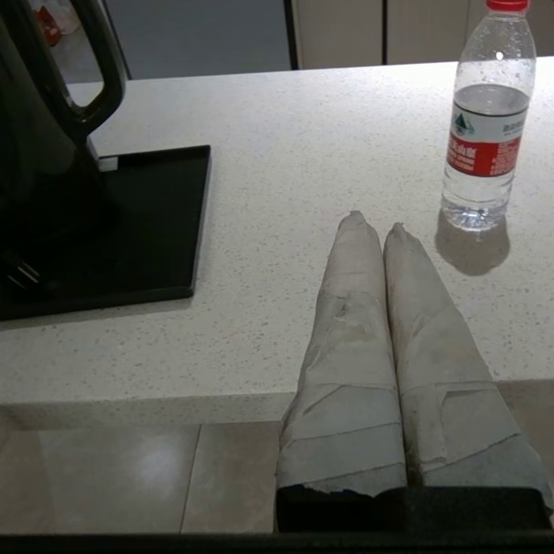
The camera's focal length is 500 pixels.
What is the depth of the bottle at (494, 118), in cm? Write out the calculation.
True size ≈ 5.9 cm
Opposite edges: (450, 114), (525, 122)
Size in the image = sqrt((525 - 450)^2 + (122 - 114)^2) = 75 px
Depth = focal length * true size / size in the image = 500 * 5.9 / 75 = 39.3 cm
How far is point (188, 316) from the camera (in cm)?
40.5
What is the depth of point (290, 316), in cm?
39.8
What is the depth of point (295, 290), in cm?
42.0
